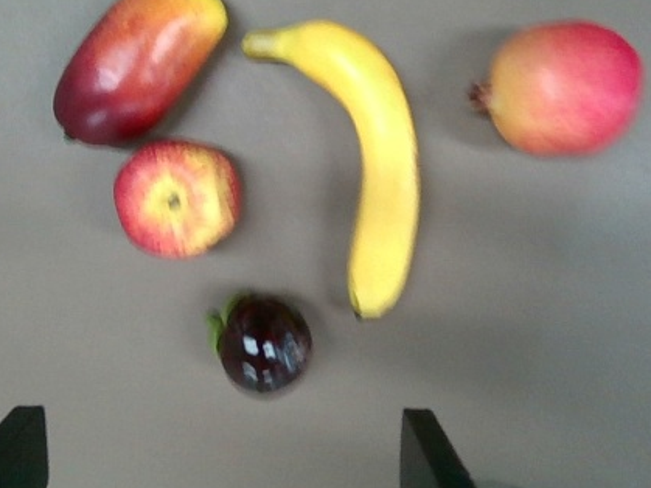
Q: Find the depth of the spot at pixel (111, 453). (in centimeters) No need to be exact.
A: ~42cm
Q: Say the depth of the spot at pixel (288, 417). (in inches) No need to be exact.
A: ~17in
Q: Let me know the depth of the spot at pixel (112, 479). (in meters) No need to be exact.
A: ~0.43m
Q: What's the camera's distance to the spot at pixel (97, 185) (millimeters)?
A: ~393mm
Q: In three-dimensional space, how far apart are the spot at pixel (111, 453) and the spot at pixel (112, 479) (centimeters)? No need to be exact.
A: ~2cm
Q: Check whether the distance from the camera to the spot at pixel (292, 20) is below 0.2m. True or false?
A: false
